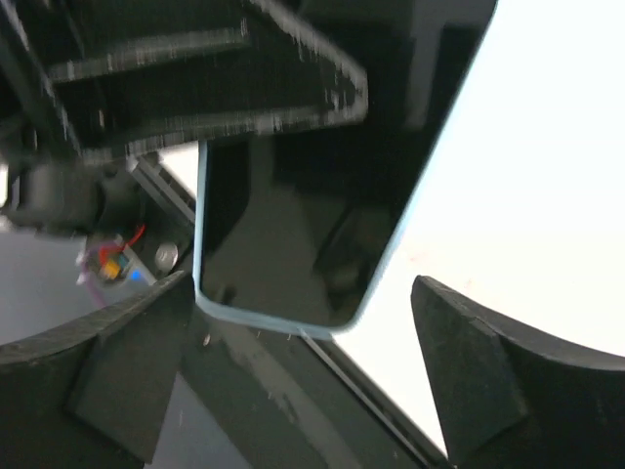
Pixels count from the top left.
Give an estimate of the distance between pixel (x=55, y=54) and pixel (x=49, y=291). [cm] ~53.5 cm
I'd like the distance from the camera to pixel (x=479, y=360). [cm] ~9.2 cm
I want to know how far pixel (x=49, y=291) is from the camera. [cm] ~52.0 cm
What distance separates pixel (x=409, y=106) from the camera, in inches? ~4.3 in
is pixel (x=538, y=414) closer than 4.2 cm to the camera no
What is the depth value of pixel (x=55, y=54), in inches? ~3.6 in
